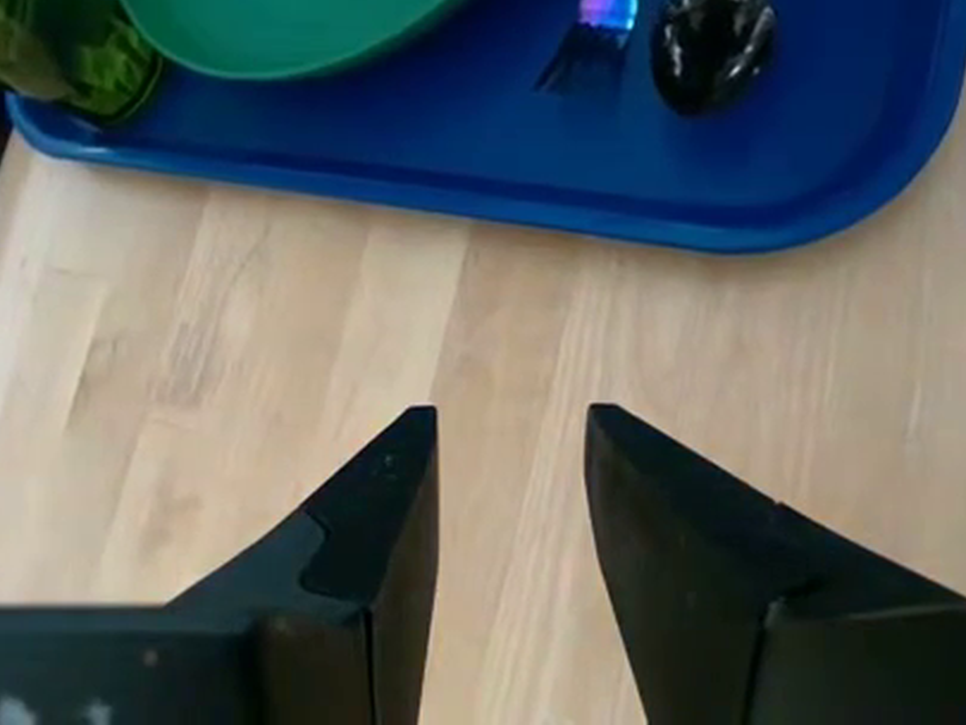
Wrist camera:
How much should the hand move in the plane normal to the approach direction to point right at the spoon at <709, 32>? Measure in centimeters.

7.9 right / 5.3 up

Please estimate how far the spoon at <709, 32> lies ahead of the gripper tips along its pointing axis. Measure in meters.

0.186

